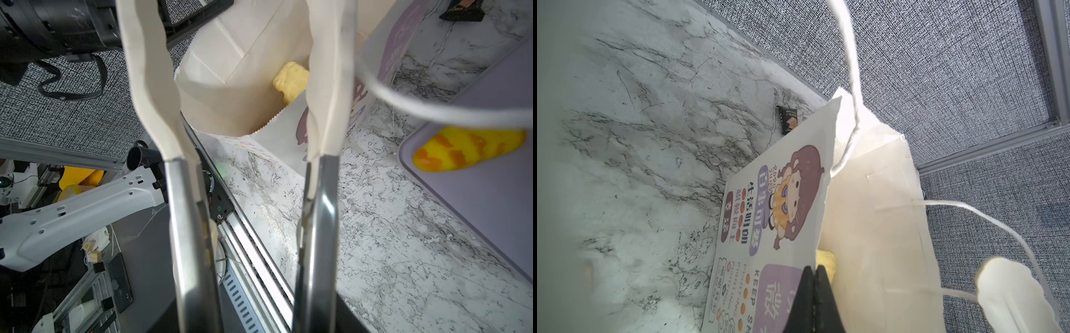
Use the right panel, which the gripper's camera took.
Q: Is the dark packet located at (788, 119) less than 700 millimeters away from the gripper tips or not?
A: yep
